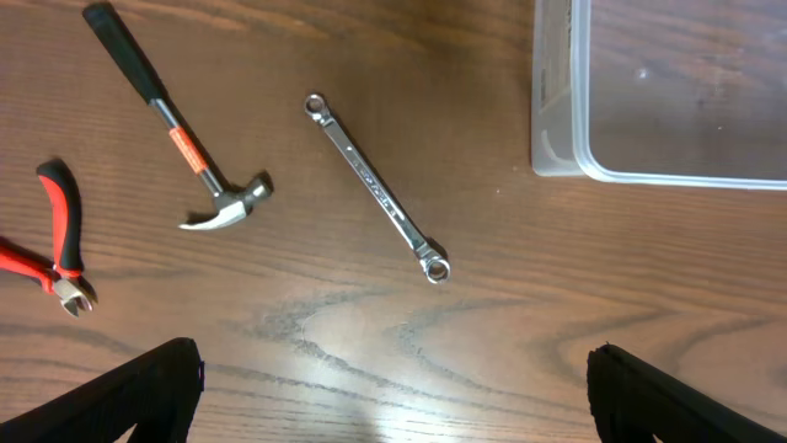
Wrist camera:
1. If I push the hammer at 234,203 from its right side, will it move toward the centre or away from the centre of the photo? Return JSON.
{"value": "away from the centre"}
2. Would a person facing the camera see the hammer at 234,203 to the left of the red-and-black pliers at 58,276? Return JSON.
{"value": "yes"}
3. If the camera were level and pointing due south, would the black tool handle at 55,176 be toward the east or west? Return JSON.
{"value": "east"}
4. Which direction, as seen by the camera, would carry the silver wrench at 433,262 away from the black tool handle at 55,176 rather than toward it: right or left? Return JSON.
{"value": "right"}
5. Were the photo reflected across its horizontal midline, where would the red-and-black pliers at 58,276 end up, left or right? Return JSON.
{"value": "left"}
